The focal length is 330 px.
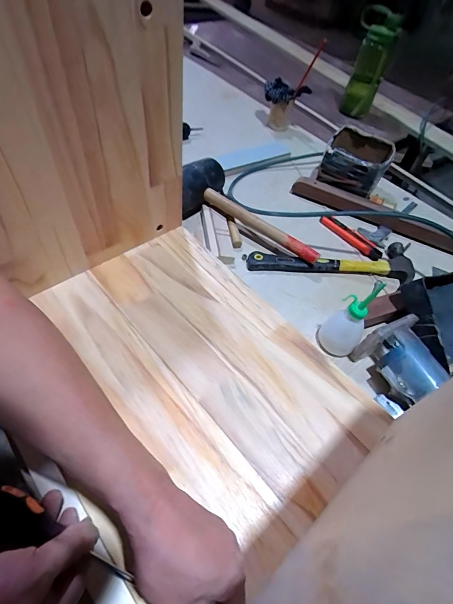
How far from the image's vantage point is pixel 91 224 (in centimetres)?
46.9

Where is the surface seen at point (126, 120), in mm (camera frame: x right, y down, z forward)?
(-120, -219, 396)

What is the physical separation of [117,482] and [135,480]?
0.01m

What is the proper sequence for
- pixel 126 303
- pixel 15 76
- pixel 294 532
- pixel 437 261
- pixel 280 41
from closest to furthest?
pixel 15 76 < pixel 294 532 < pixel 126 303 < pixel 437 261 < pixel 280 41

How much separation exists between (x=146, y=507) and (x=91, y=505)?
138 mm

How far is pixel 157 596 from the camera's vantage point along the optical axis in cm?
23.7

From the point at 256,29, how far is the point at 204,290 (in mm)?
1432

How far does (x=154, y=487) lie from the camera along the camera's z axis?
259mm

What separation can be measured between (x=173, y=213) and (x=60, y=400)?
0.39 meters

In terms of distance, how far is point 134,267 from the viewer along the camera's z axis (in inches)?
20.95

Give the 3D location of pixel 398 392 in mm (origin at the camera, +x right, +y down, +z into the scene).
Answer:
(245, 128, 466)

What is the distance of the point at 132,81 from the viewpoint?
1.202 ft

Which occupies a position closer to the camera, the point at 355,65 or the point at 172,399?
the point at 172,399

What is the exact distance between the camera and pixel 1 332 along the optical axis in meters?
0.24

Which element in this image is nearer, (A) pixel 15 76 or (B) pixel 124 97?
(A) pixel 15 76

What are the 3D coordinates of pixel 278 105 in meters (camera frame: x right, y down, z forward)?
(0.141, -0.532, 0.891)

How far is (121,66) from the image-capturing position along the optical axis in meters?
0.35

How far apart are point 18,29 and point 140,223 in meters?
0.28

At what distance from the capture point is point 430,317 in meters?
0.50

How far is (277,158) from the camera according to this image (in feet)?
2.88

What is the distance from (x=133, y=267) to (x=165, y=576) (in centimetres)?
40.3

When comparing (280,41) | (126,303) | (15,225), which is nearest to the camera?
(15,225)

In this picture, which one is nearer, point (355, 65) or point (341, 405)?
point (341, 405)
